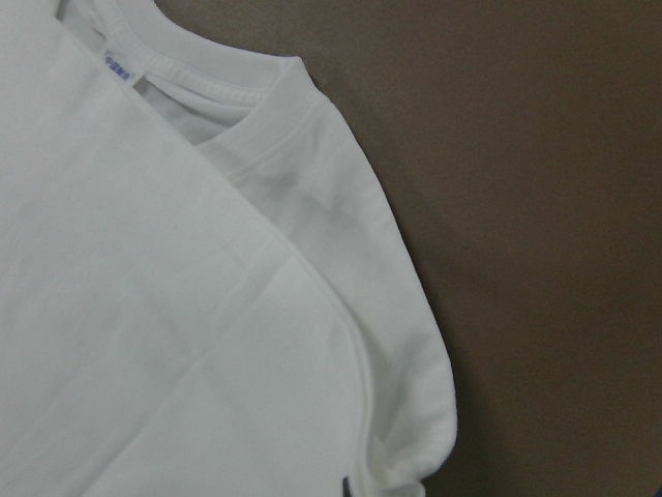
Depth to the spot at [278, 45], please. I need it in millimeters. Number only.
228

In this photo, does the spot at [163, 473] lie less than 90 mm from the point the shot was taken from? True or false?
false

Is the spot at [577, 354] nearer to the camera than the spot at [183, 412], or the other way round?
spot at [577, 354]

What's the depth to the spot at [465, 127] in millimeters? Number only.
203

